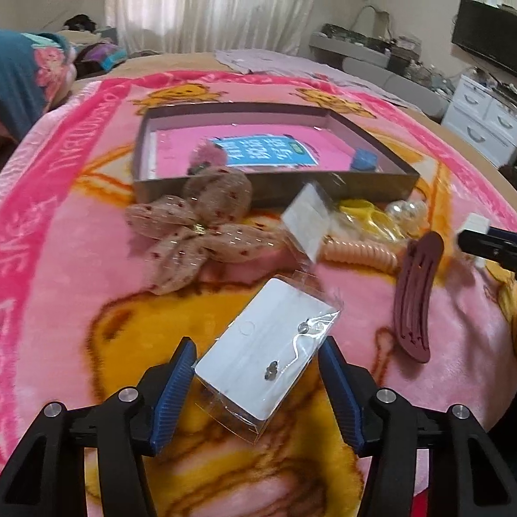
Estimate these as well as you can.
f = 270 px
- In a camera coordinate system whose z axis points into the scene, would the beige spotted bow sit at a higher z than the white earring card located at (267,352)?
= yes
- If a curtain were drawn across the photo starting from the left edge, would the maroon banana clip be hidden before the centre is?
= no
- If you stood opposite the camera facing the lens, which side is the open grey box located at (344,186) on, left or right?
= left
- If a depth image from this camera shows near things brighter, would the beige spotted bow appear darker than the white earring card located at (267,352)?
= yes
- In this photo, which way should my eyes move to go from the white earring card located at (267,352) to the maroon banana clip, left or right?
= right
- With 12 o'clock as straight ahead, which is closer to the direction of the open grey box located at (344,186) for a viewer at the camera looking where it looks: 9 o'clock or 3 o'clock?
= 3 o'clock
